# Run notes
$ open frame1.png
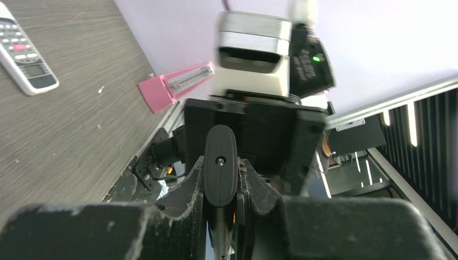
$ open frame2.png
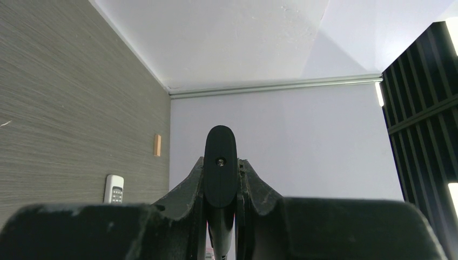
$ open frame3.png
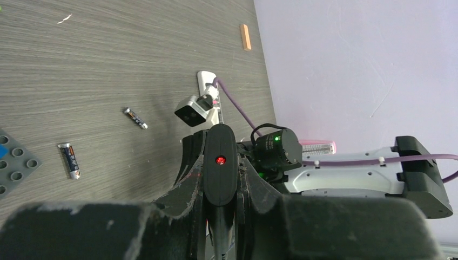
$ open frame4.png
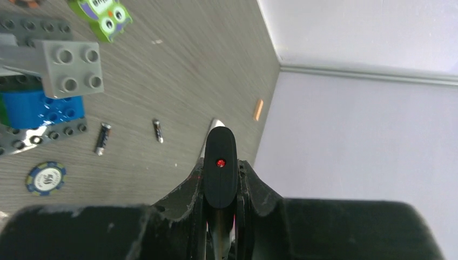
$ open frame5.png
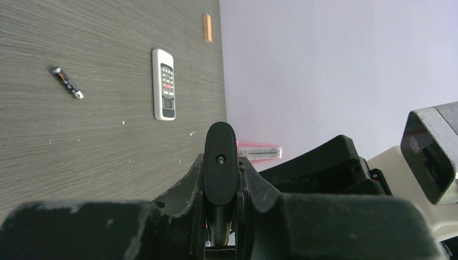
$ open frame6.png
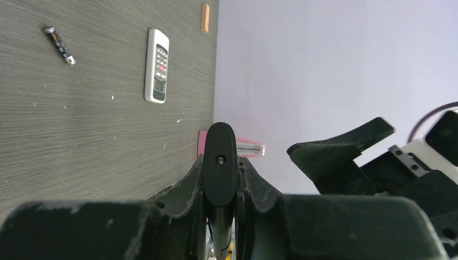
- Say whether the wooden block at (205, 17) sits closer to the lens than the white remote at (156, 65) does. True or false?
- false
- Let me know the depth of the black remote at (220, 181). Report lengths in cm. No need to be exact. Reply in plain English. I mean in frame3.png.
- 9 centimeters.
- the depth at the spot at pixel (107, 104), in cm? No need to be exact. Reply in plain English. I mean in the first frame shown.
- 49 centimeters, roughly.
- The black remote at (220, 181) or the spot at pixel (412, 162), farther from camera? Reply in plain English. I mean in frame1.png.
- The spot at pixel (412, 162) lies farther out.
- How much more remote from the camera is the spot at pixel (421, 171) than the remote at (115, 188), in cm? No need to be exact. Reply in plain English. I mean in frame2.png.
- The spot at pixel (421, 171) is 167 centimeters farther back.
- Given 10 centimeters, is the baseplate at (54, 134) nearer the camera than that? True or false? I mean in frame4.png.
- false
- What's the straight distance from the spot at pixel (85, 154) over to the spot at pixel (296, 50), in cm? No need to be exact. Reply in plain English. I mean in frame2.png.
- About 72 centimeters.
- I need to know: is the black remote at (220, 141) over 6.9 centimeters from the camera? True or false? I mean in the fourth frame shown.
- true
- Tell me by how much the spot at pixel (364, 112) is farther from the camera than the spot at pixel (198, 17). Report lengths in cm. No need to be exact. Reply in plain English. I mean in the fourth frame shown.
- I'd say 43 centimeters.
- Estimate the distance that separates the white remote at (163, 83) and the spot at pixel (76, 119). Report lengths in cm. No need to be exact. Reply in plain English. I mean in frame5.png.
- I get 18 centimeters.
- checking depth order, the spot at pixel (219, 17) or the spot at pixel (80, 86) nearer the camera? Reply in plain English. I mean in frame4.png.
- Going with the spot at pixel (80, 86).
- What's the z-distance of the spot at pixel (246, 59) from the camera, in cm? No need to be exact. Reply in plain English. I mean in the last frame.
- The camera is 85 centimeters from the spot at pixel (246, 59).
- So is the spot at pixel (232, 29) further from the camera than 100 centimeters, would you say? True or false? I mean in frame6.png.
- false
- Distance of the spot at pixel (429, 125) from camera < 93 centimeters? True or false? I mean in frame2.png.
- false
